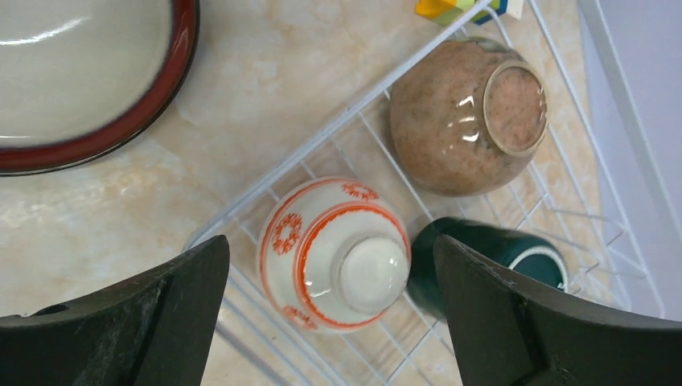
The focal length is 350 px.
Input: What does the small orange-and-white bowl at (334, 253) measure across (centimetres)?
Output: About 9.6 centimetres
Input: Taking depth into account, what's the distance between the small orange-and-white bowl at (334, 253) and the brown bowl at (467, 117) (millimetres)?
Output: About 127 millimetres
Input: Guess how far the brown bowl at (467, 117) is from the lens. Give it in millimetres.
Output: About 232 millimetres
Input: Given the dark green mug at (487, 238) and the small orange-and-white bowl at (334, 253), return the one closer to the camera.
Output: The small orange-and-white bowl
